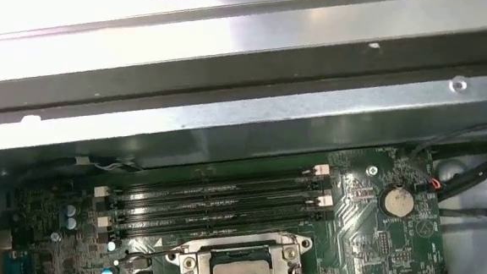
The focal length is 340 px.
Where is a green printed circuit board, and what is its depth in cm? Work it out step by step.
Location: (348, 219)
Edges: (5, 266), (444, 266)
Size in the image = 444 - 5 = 439 px
Actual size ≈ 30.5 cm
Distance from the camera = focal length × actual size / size in the image = 340 × 30.5 / 439 = 23.6 cm
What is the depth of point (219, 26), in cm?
26.9
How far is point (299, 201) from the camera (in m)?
0.232
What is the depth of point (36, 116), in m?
0.091
